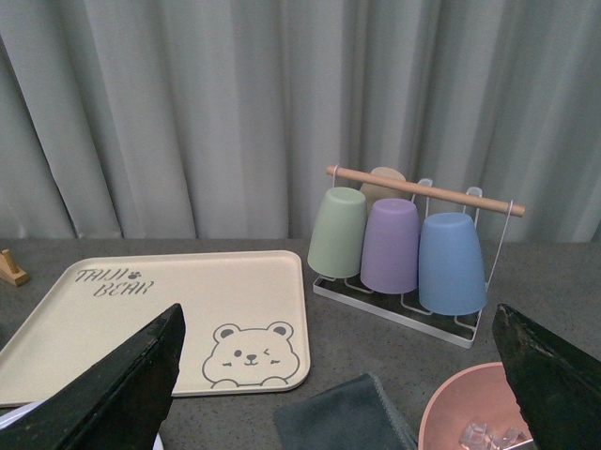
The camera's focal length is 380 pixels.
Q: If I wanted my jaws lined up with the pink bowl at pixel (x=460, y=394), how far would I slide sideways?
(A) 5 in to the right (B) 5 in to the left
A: A
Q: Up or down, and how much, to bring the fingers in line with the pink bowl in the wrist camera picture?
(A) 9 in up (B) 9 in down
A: B
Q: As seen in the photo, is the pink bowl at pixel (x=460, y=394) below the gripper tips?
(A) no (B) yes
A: B
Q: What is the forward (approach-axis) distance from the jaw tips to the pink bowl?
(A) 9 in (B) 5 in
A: B
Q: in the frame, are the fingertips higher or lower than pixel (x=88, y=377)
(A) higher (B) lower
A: A
